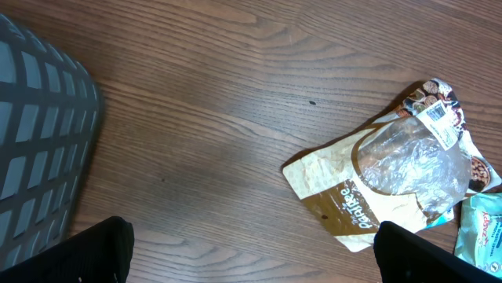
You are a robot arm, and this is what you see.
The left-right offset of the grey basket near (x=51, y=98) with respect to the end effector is 14.5 centimetres to the left.
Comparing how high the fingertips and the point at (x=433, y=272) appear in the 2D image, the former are higher.
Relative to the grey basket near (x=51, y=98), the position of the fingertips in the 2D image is lower.
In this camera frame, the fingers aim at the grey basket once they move up.
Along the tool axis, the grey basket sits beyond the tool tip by 10.6 centimetres.
